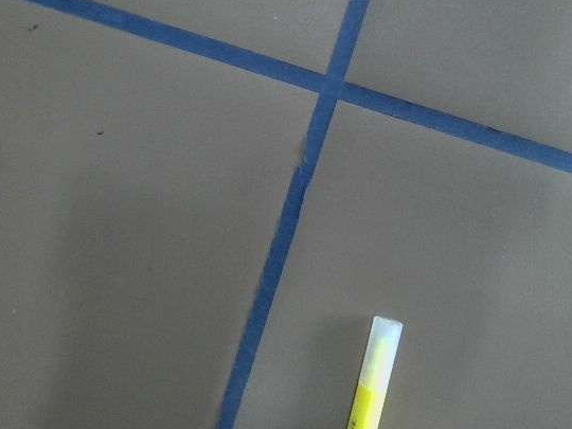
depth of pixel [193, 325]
267 millimeters
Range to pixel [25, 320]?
271 millimeters
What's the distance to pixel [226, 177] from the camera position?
263 millimeters
